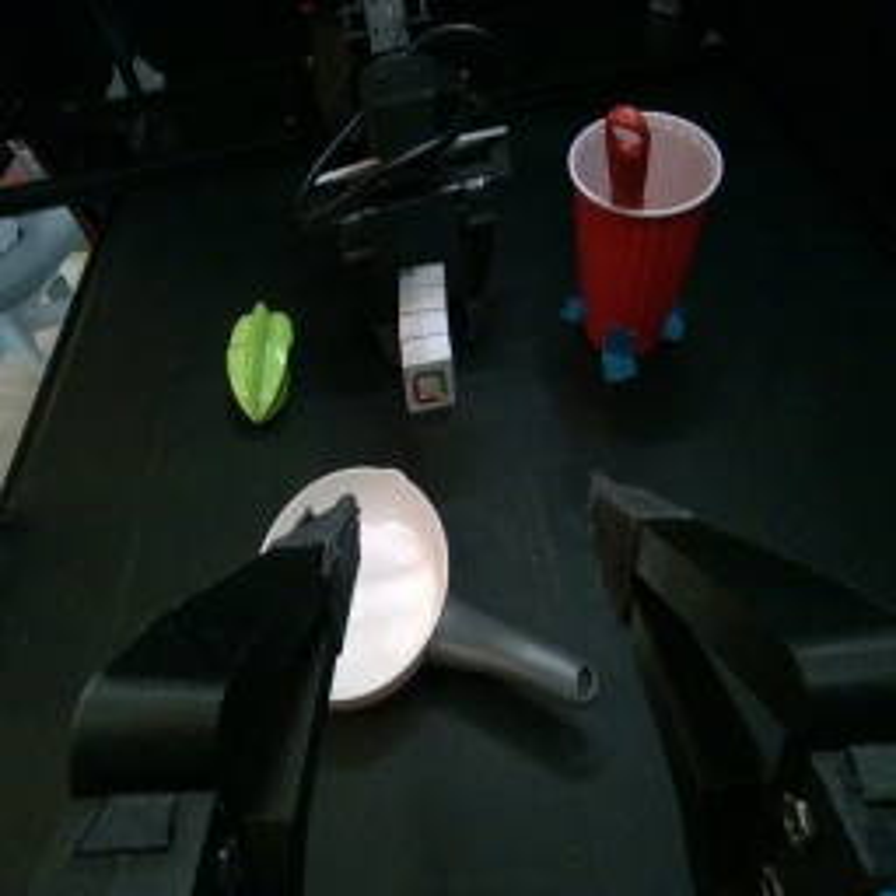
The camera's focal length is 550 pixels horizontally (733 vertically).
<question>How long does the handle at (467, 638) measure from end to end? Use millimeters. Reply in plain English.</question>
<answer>Tip to tip, the handle at (467, 638) measures about 79 mm.</answer>
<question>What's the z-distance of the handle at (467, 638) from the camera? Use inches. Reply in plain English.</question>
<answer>The distance from the camera to the handle at (467, 638) is 11 in.</answer>
